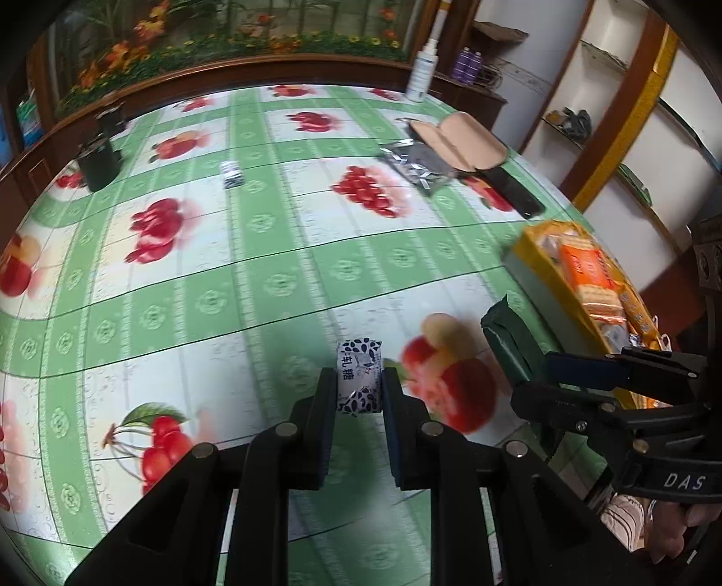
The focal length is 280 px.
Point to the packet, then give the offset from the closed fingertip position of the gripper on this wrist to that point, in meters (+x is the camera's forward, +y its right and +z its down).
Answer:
[505,342], offset (-0.014, 0.069, -0.016)

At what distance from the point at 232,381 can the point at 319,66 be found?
1.325m

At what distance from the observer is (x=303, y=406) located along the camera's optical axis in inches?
3.67

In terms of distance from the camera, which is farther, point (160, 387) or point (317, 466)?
point (160, 387)

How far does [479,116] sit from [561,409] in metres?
1.744

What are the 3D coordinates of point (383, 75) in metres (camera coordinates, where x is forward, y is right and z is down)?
(1.029, 0.122, -1.126)

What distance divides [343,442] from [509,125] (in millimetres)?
1854

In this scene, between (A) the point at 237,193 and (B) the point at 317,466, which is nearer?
(B) the point at 317,466

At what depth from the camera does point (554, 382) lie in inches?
5.16

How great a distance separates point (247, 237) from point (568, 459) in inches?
13.11

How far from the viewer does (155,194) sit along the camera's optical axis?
226mm

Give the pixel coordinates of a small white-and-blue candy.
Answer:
(359, 381)

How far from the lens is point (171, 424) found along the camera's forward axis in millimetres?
130

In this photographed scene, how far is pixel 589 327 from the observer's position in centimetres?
17.3

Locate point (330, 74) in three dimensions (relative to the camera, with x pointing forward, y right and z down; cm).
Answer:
(94.4, -13.1, -104.5)

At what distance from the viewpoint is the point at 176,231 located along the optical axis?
205 mm

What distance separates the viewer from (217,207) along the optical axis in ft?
0.744

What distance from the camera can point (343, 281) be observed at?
20.7cm

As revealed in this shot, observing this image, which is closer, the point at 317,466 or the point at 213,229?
the point at 317,466

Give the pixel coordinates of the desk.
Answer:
(270, 280)
